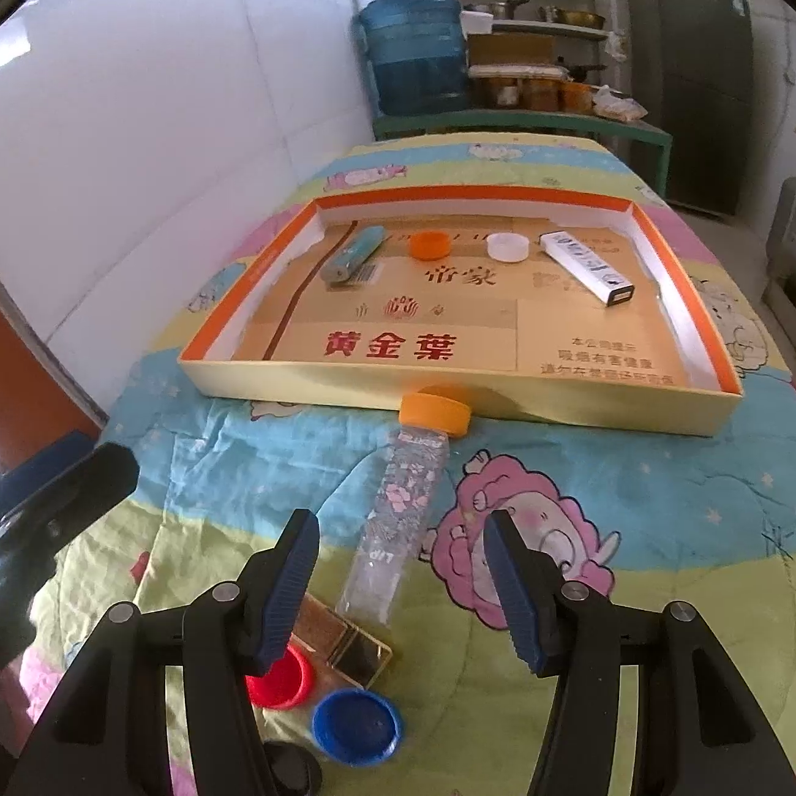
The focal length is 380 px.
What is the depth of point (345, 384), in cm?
17.5
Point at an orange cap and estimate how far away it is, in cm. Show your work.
Location: (422, 410)
Opposite edges: (401, 405), (469, 422)
Size in the image = √((469 − 401)² + (422 − 405)²) = 70 px
True size ≈ 3.0 cm
Depth = focal length × true size ÷ size in the image = 380 × 3.0 ÷ 70 = 16.3 cm
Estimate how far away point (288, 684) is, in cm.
11.4
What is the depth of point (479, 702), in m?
0.105
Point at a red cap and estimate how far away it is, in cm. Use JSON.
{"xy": [283, 689], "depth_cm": 11.2}
